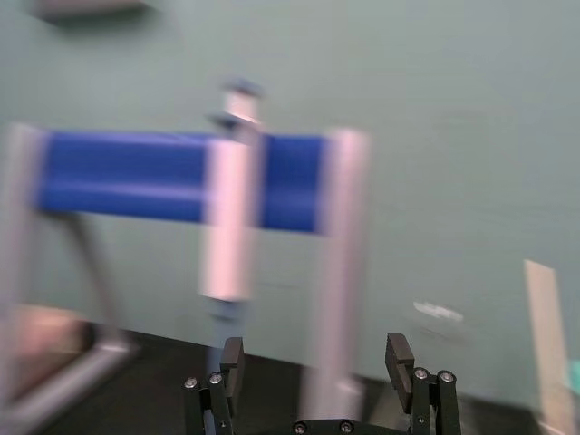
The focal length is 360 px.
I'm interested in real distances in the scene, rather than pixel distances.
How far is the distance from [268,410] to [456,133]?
469mm

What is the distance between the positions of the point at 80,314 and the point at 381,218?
0.794 m

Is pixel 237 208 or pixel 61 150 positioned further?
pixel 61 150

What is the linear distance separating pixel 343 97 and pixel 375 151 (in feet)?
0.338

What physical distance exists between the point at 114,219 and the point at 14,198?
52.4cm

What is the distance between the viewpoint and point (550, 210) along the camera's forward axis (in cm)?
53.5

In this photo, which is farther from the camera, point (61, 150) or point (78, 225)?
point (78, 225)

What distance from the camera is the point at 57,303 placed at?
92.8 centimetres

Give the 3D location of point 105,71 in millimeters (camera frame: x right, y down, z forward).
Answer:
(-377, -305, 709)

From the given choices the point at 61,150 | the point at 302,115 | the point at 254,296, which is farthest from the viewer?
the point at 254,296

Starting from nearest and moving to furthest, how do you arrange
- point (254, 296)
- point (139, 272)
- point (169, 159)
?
1. point (169, 159)
2. point (254, 296)
3. point (139, 272)

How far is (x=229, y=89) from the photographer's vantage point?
0.638 m

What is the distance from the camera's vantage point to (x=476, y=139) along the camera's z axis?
54.2 centimetres

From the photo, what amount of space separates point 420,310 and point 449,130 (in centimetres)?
30.7

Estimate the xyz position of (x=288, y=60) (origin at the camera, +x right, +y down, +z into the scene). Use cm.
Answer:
(-0.8, -27.3, 59.5)

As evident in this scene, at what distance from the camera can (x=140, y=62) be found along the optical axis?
0.680 meters

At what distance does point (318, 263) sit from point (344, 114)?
10.67 inches

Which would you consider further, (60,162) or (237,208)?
(60,162)

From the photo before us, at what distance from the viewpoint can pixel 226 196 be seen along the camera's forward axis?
0.732ft

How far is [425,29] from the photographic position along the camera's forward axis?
526mm

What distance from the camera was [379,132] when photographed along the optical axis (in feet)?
1.905

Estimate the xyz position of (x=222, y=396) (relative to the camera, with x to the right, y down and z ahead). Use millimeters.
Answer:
(-29, 71, 146)

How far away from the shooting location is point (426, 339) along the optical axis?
0.637 meters
